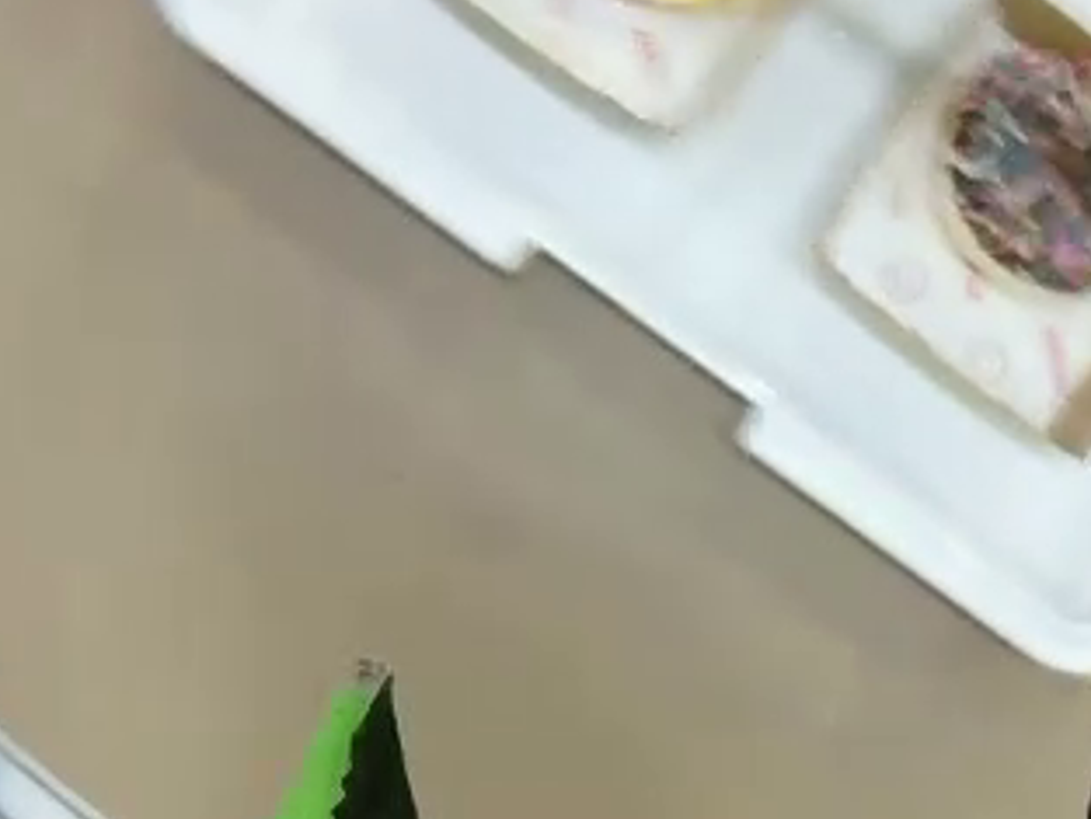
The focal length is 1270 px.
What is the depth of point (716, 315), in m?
0.462
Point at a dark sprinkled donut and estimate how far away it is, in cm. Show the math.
Pixel: (1054, 151)
Opposite edges: (1056, 54), (1056, 291)
Apparent span = 291 - 54 = 237 px
Real span: about 9.0 cm
Distance from the camera = focal length * real span / apparent span = 1270 * 9.0 / 237 = 48.2 cm
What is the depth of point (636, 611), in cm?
45.3
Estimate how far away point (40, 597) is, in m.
0.413
